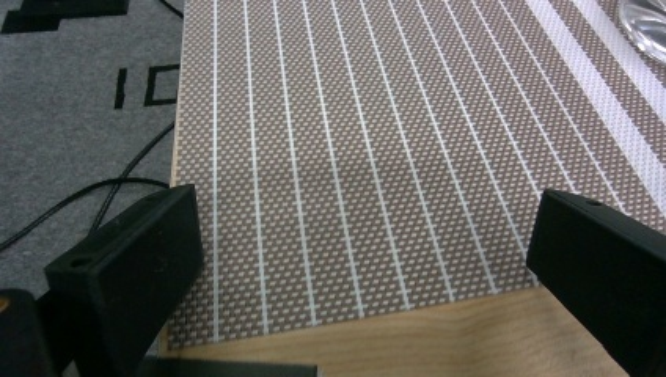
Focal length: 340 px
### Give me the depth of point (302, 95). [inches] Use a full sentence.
The camera is separated from point (302, 95) by 5.0 in.

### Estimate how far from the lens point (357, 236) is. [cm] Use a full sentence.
Point (357, 236) is at a depth of 10.2 cm.

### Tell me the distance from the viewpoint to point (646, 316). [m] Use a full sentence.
The z-distance from the camera to point (646, 316) is 0.060 m.

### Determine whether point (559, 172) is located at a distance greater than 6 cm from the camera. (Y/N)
Y

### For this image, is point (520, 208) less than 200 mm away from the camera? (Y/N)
Y

